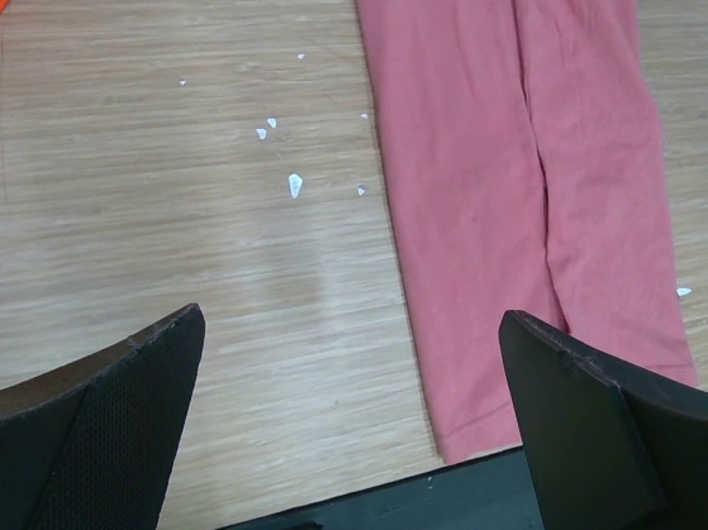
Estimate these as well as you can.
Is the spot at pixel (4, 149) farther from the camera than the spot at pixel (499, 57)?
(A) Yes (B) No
B
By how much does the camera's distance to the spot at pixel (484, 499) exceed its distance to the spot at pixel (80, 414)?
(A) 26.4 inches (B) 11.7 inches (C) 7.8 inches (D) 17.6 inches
B
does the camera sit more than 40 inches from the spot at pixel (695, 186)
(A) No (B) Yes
A
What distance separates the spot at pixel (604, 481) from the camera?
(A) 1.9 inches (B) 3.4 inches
B
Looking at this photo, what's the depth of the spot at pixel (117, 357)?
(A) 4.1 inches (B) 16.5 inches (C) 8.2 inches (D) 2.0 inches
A
